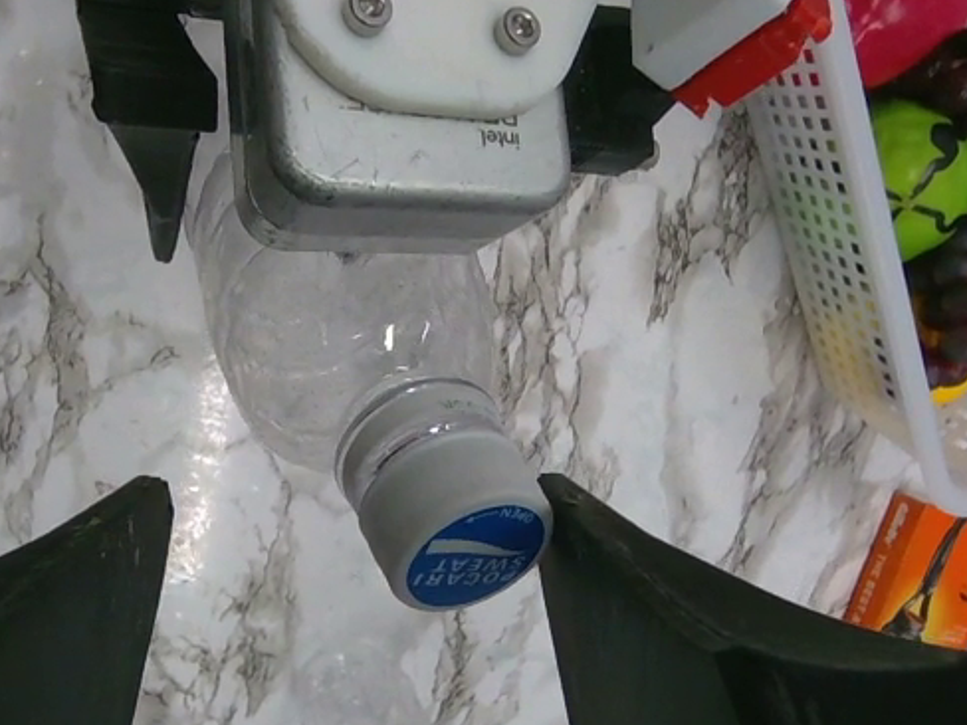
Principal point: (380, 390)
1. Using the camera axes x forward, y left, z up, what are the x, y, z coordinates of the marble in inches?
(13.7, 6.0, 0.4)
